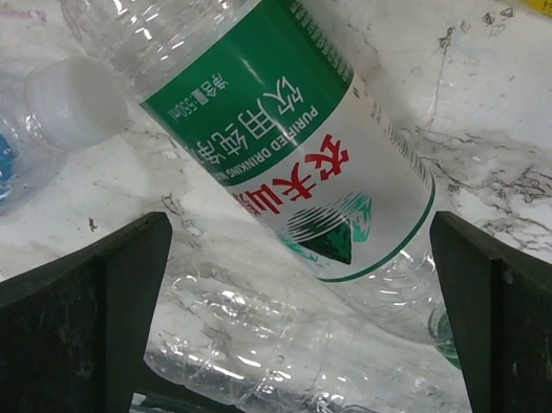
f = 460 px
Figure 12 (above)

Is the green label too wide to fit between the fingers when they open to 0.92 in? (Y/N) Y.
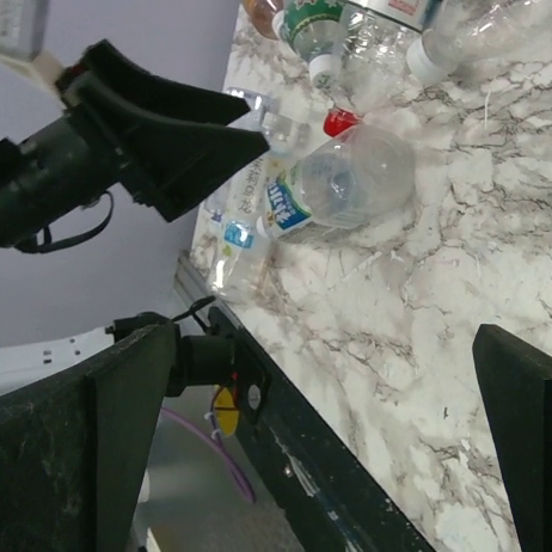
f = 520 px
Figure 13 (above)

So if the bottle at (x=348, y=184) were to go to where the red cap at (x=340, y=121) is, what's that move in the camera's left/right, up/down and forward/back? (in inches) 0.2 in to the left, 2.4 in up and 1.6 in forward.
